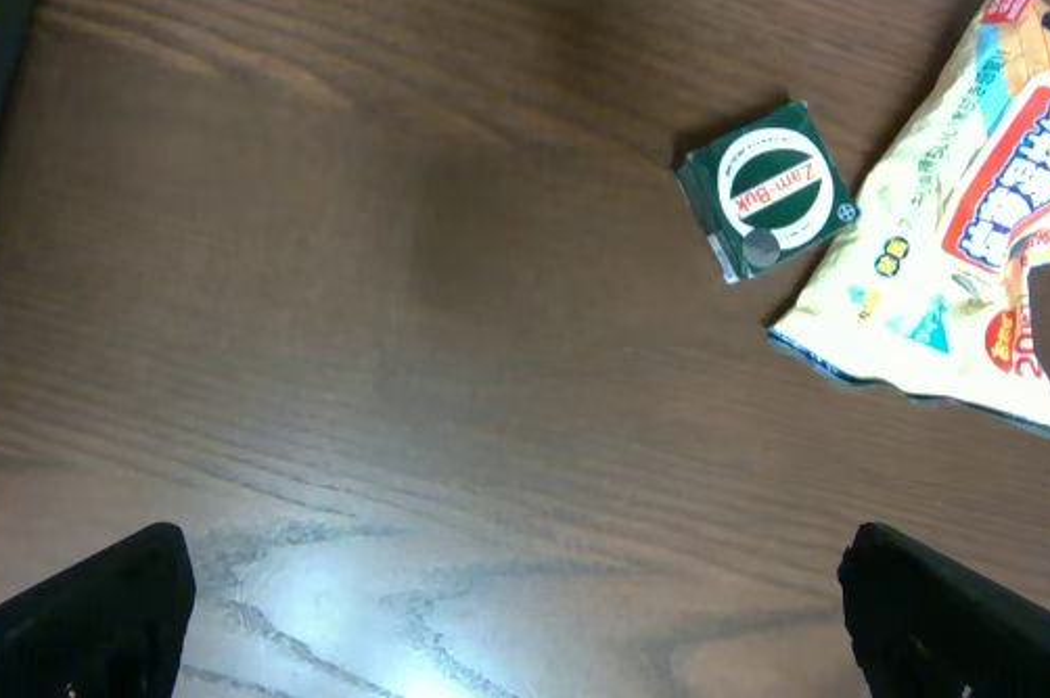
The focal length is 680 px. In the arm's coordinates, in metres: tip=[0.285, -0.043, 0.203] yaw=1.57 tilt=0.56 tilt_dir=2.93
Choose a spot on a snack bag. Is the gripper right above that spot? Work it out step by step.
Snack bag: at (1030, 161)
Where the gripper would land: (446, 440)
Gap right in the picture ~ 0.240 m
Gap up in the picture ~ 0.122 m
Picture right, in the arm's axes = (cos(yaw), sin(yaw)) = (cos(1.57), sin(1.57)) = (0.001, 1.000)
Picture up, in the arm's axes = (-sin(yaw), cos(yaw)) = (-1.000, 0.001)
Move = gap right * picture right + gap up * picture up = 0.240 * (0.001, 1.000) + 0.122 * (-1.000, 0.001) = (-0.122, 0.240) m
New position = tip + move = (0.285, -0.043) + (-0.122, 0.240) = (0.163, 0.197) m
Length of the move = sqrt((-0.122)**2 + 0.240**2) = 0.269 m
Lined up (within 0.02 m)? 0.269 >= 0.02, so no
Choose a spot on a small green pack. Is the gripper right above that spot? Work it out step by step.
Small green pack: at (764, 184)
Where the gripper would land: (446, 440)
Gap right in the picture ~ 0.139 m
Gap up in the picture ~ 0.117 m
Picture right, in the arm's axes = (cos(yaw), sin(yaw)) = (cos(1.57), sin(1.57)) = (0.001, 1.000)
Picture up, in the arm's axes = (-sin(yaw), cos(yaw)) = (-1.000, 0.001)
Move = gap right * picture right + gap up * picture up = 0.139 * (0.001, 1.000) + 0.117 * (-1.000, 0.001) = (-0.117, 0.139) m
New position = tip + move = (0.285, -0.043) + (-0.117, 0.139) = (0.168, 0.096) m
Length of the move = sqrt((-0.117)**2 + 0.139**2) = 0.182 m
Lined up (within 0.02 m)? 0.182 >= 0.02, so no
